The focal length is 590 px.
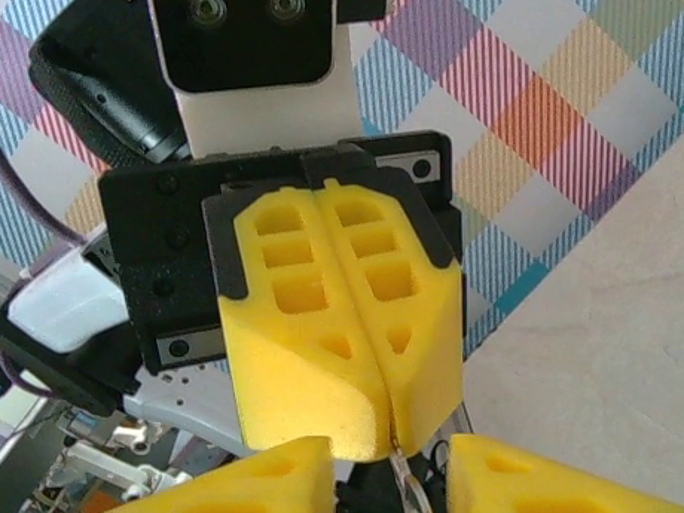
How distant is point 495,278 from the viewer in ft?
2.594

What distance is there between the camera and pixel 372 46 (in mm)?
683

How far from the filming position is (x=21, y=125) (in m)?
0.713

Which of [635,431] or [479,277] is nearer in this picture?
[635,431]

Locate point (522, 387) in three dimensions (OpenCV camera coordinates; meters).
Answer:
(0.194, 0.140, 0.617)

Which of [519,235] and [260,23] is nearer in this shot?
[260,23]

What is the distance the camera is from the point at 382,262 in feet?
0.406

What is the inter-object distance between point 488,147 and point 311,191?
2.051ft

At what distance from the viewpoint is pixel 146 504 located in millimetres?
72

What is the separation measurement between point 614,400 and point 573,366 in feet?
0.245

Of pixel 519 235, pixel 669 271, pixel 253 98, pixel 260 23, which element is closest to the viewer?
pixel 260 23

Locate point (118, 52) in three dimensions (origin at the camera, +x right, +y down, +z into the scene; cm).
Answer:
(-7.8, -7.1, 20.6)

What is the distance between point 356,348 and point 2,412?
96.8cm

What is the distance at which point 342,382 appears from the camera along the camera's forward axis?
0.102 m

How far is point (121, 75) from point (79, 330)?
0.901 ft

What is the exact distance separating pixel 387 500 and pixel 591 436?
18.4 centimetres

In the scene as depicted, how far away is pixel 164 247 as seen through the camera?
161 mm

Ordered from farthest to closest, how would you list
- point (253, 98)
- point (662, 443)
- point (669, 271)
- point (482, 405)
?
point (482, 405) > point (669, 271) > point (662, 443) > point (253, 98)

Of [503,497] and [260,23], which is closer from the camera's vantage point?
[503,497]

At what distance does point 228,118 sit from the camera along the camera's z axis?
166mm

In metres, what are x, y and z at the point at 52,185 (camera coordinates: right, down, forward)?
(-0.356, -0.088, 0.739)

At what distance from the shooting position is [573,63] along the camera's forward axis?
68.9 cm

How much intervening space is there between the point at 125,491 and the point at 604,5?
1.360 meters
